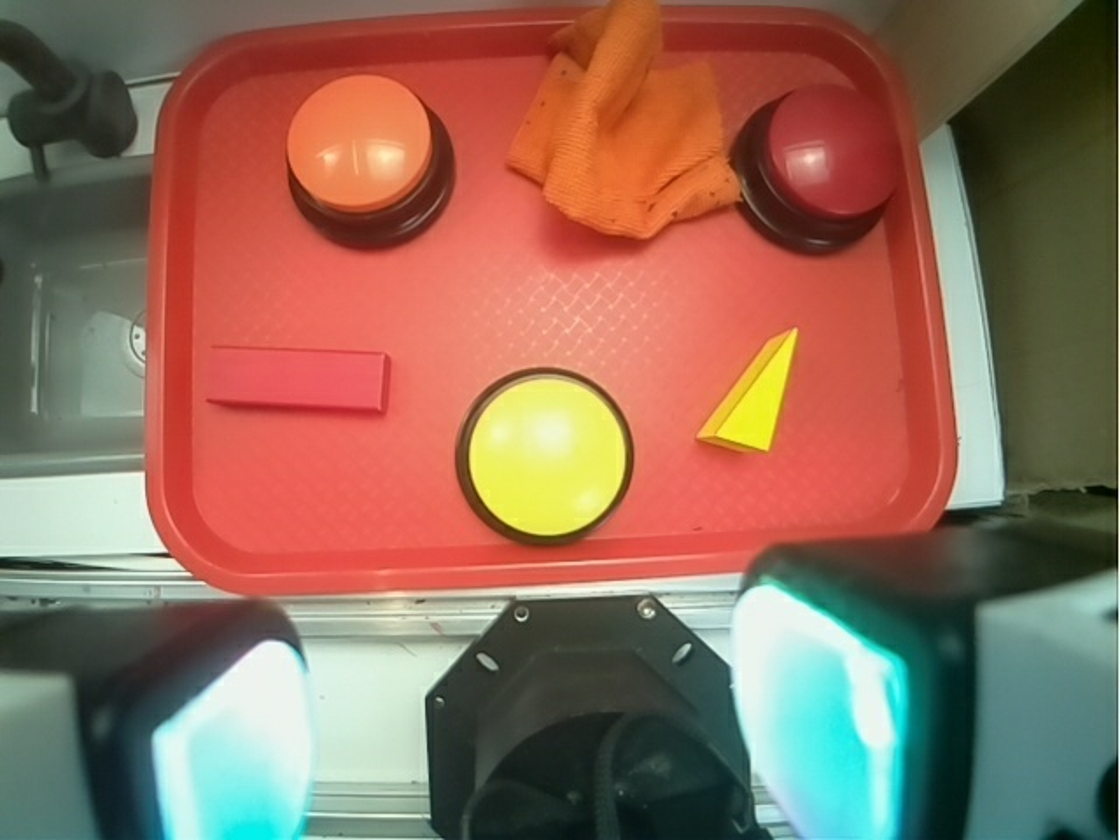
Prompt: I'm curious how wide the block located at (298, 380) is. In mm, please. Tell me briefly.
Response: Edge to edge, the block located at (298, 380) spans 29 mm.

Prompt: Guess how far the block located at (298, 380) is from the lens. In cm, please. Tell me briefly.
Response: The block located at (298, 380) lies at roughly 28.2 cm from the camera.

